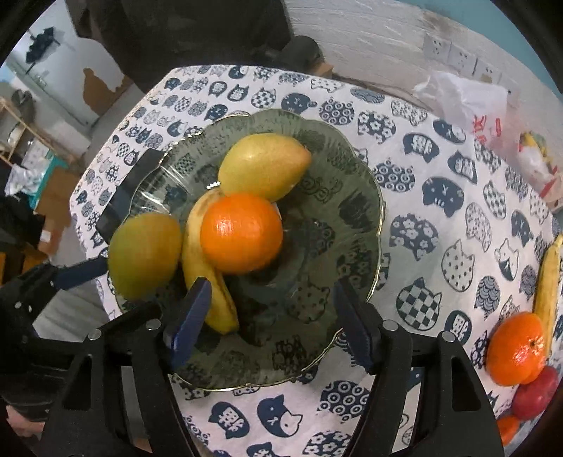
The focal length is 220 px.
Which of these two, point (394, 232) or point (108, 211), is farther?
point (108, 211)

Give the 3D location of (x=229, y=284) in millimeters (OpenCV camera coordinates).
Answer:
(-39, 51, 189)

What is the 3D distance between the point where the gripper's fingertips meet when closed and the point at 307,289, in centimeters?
4.7

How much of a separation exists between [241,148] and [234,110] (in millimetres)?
149

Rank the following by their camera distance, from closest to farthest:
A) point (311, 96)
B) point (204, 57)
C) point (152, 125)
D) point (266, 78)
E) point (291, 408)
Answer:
point (291, 408), point (311, 96), point (266, 78), point (152, 125), point (204, 57)

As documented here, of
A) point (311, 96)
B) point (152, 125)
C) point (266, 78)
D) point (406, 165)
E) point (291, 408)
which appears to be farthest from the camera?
point (152, 125)

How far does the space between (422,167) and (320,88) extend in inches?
5.84

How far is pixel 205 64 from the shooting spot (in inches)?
19.18

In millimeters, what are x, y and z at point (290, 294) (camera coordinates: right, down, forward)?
(15, 54, 170)

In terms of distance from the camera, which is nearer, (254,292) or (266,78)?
(254,292)

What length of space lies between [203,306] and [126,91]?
2.526 metres

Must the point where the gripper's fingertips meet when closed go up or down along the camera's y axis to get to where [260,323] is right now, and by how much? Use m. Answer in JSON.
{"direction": "down", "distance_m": 0.043}

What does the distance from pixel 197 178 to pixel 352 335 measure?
0.790 feet

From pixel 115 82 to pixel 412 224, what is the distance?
2.675m

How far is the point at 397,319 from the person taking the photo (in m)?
0.123

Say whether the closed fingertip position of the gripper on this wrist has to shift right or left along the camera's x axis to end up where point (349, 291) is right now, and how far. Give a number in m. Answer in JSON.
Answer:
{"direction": "right", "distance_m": 0.036}

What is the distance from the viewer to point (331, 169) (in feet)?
0.650

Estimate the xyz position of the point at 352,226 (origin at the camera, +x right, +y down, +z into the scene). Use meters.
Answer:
(0.066, -0.001, 0.170)

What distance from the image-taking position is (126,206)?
0.854 ft

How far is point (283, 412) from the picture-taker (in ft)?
0.399

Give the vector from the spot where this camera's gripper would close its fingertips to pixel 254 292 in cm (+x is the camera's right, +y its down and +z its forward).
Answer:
(-1.6, 1.9, 5.2)

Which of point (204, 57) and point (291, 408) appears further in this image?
point (204, 57)

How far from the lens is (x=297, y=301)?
0.541ft

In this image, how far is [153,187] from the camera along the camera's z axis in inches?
8.87

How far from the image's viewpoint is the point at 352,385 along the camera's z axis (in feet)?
0.378

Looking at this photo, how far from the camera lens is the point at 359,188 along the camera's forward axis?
0.180 m

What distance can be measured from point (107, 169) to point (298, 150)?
377 millimetres
